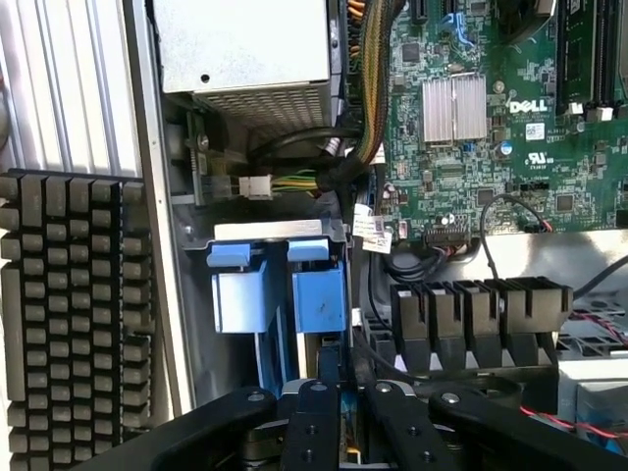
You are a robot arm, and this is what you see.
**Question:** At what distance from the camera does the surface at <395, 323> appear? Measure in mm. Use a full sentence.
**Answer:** The estimated depth of the surface at <395, 323> from the camera is 239mm.

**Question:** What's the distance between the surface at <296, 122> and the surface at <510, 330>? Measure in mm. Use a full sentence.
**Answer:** The estimated distance from the surface at <510, 330> to the surface at <296, 122> is 173mm.

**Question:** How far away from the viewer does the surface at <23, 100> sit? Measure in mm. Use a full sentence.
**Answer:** The camera is separated from the surface at <23, 100> by 318mm.

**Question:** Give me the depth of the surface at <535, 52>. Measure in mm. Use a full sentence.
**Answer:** The surface at <535, 52> sits 272mm from the camera.

